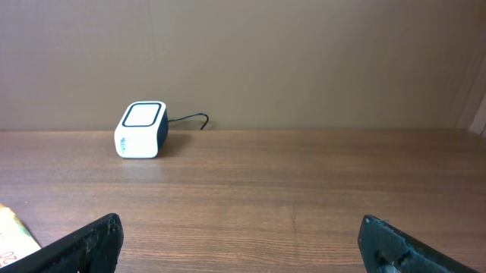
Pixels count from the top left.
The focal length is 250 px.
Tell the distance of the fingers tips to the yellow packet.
approx. 13.9 inches
